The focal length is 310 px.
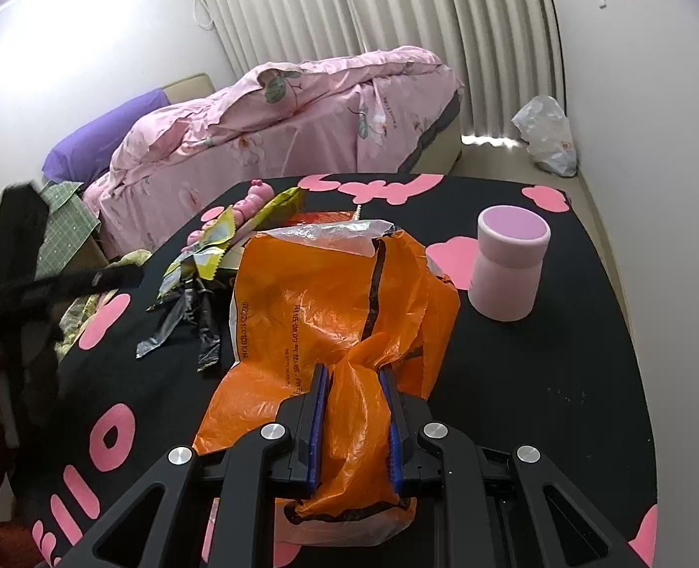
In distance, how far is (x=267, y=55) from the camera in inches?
82.12

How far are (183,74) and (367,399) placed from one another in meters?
3.03

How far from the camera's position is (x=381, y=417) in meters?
0.09

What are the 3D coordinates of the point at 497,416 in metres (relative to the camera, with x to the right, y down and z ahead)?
(0.081, 0.072, 0.142)

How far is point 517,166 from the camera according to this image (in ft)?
4.75

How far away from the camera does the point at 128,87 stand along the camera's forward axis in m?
1.57

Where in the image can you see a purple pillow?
[103,137]

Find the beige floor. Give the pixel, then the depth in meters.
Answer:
(495, 157), 1.584 meters

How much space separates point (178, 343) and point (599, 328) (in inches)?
13.11

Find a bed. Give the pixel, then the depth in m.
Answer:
(301,113), 0.520 m

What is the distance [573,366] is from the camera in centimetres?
15.2

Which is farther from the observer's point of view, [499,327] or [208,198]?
[208,198]

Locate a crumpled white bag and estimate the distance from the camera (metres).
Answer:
(546, 134), 1.223 metres

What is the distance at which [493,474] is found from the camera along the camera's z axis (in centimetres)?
6.2

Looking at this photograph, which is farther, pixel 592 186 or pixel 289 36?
pixel 289 36

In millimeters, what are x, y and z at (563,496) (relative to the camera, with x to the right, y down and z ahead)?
(50, 49, 45)

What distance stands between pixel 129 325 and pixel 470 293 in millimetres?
323

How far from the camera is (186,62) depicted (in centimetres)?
191.8

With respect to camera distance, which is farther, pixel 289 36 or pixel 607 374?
pixel 289 36

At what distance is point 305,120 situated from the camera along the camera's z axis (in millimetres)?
507

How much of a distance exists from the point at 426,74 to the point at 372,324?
1183 mm
